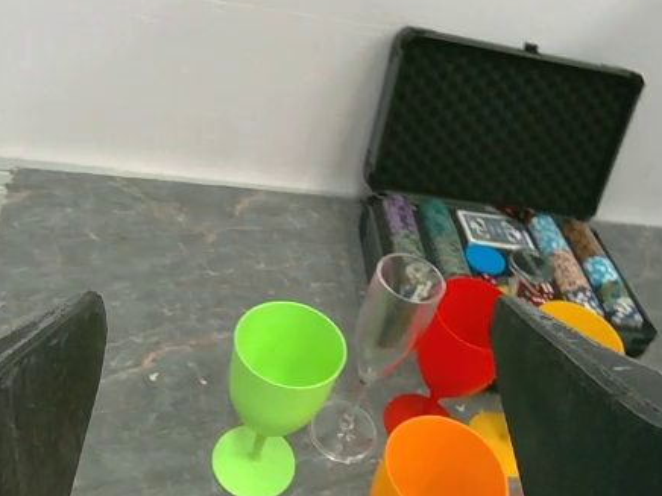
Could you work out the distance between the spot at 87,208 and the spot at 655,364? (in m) Around 0.717 m, point to point.
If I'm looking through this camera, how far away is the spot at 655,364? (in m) The spot at 655,364 sits about 0.815 m away.
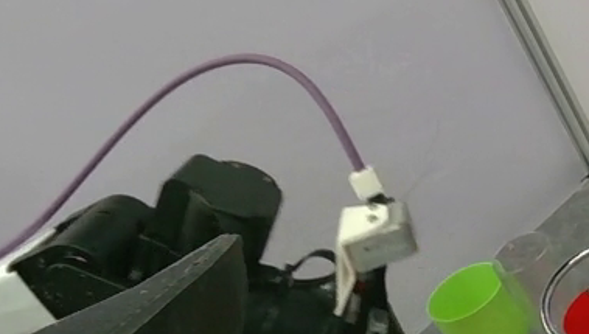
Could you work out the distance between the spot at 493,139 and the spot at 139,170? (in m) Around 0.522 m, point to point.
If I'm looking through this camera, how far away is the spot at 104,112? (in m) The spot at 104,112 sits about 0.874 m away.
